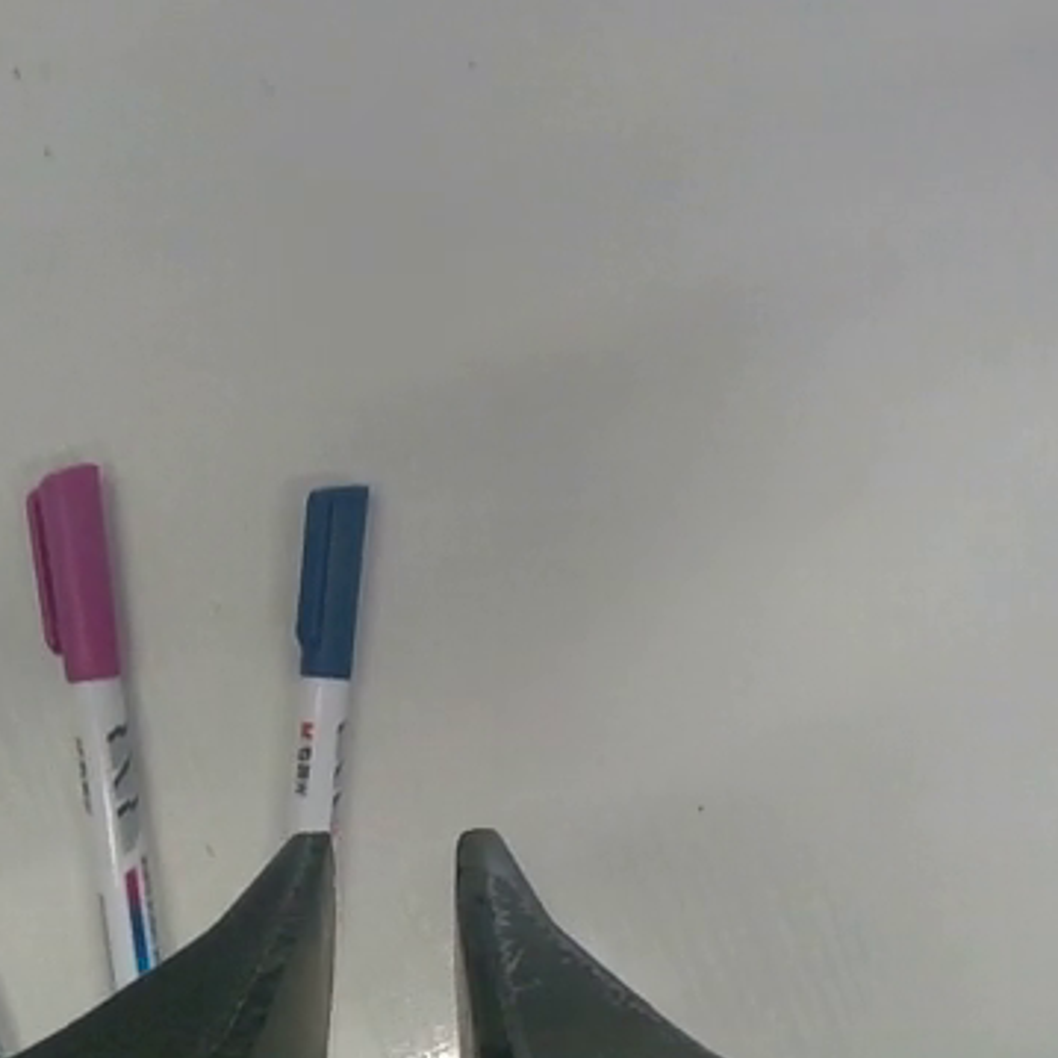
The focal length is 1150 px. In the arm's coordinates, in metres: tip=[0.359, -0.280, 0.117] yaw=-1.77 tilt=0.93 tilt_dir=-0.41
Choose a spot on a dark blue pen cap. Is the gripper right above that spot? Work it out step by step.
Dark blue pen cap: at (337, 511)
Where the gripper would land: (291, 813)
Error right in the picture ≈ 0.007 m
Error up in the picture ≈ 0.062 m
Picture right, in the arm's axes = (cos(yaw), sin(yaw)) = (cos(-1.77), sin(-1.77)) = (-0.198, -0.980)
Picture up, in the arm's axes = (-sin(yaw), cos(yaw)) = (0.980, -0.198)
Move = error right × picture right + error up × picture up = 0.007 × (-0.198, -0.980) + 0.062 × (0.980, -0.198) = (0.059, -0.019) m
Goal = tip + move = (0.359, -0.280) + (0.059, -0.019) = (0.418, -0.299) m
Length of the move = √(0.059² + (-0.019)²) = 0.062 m
Lined up (within 0.02 m)? 0.062 ≥ 0.02, so no
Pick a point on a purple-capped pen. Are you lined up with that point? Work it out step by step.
Purple-capped pen: at (69, 502)
Where the gripper would land: (291, 813)
Error right in the picture ≈ -0.045 m
Error up in the picture ≈ 0.060 m
Picture right, in the arm's axes = (cos(yaw), sin(yaw)) = (cos(-1.77), sin(-1.77)) = (-0.198, -0.980)
Picture up, in the arm's axes = (-sin(yaw), cos(yaw)) = (0.980, -0.198)
Move = error right × picture right + error up × picture up = -0.045 × (-0.198, -0.980) + 0.060 × (0.980, -0.198) = (0.068, 0.032) m
Goal = tip + move = (0.359, -0.280) + (0.068, 0.032) = (0.427, -0.248) m
Length of the move = √(0.068² + 0.032²) = 0.075 m
Lined up (within 0.02 m)? 0.075 ≥ 0.02, so no
